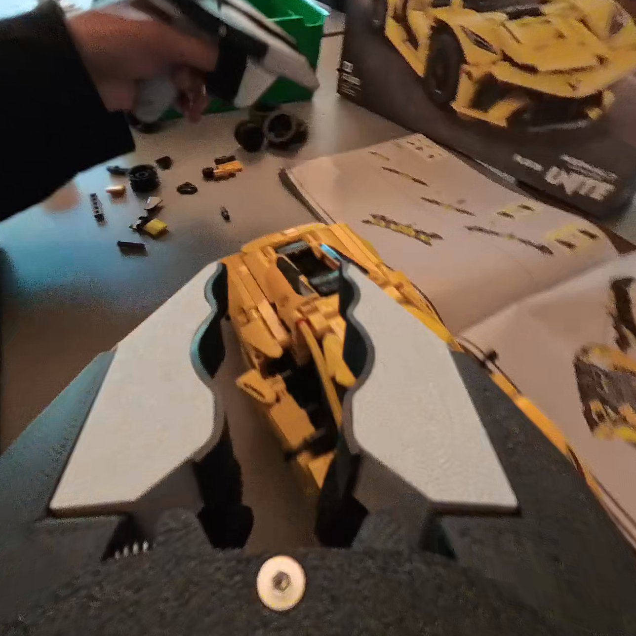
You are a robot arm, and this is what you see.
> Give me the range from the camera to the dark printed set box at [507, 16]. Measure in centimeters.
37.9 cm
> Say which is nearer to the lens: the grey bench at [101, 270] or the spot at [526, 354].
the spot at [526, 354]
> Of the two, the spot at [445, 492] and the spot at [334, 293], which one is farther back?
the spot at [334, 293]
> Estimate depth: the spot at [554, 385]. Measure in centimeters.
26.3 cm
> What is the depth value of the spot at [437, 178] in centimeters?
43.2 cm
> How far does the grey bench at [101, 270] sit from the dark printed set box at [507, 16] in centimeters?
43.8 cm
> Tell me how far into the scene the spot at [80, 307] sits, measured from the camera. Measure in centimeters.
29.8 cm
